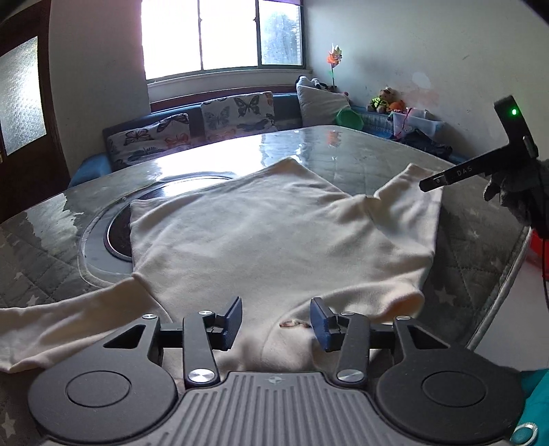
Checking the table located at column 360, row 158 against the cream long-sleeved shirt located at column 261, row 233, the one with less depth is the cream long-sleeved shirt.
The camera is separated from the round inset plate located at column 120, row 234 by 30.9 cm.
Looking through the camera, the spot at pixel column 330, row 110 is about 217.2 cm away.
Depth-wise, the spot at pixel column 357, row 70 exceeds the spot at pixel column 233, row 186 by 187.0 cm.
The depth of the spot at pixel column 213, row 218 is 32.5 cm.
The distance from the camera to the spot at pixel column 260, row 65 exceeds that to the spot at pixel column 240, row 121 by 74.8 cm.
